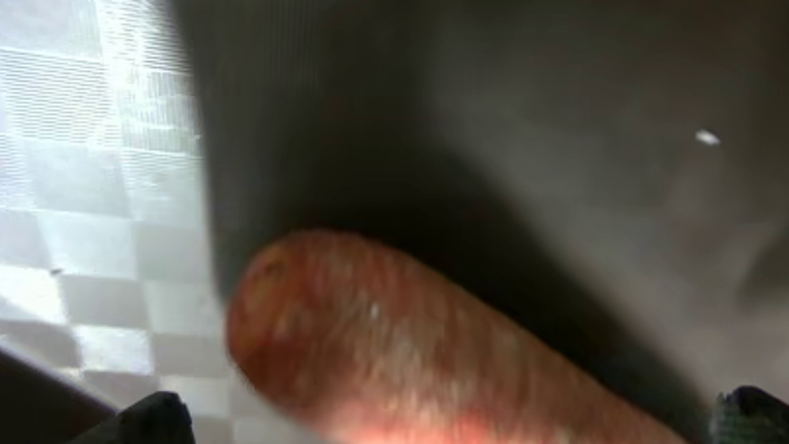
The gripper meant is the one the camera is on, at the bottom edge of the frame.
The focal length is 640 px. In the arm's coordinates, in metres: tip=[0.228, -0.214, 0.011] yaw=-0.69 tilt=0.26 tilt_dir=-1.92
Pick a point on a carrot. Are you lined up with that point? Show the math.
Carrot: at (372, 351)
Spot straight below the gripper: (443, 423)
Error right in the image: about -0.009 m
Error up in the image: about 0.024 m
Image right, in the arm's axes = (cos(yaw), sin(yaw)) = (cos(-0.69), sin(-0.69)) = (0.771, -0.637)
Image up, in the arm's axes = (-sin(yaw), cos(yaw)) = (0.637, 0.771)
Move = error right * image right + error up * image up = -0.009 * (0.771, -0.637) + 0.024 * (0.637, 0.771) = (0.008, 0.024) m
New position = tip + move = (0.228, -0.214) + (0.008, 0.024) = (0.236, -0.190) m
Distance to move = sqrt(0.008^2 + 0.024^2) = 0.025 m
Lined up (within 0.02 m)? 0.025 >= 0.02, so no
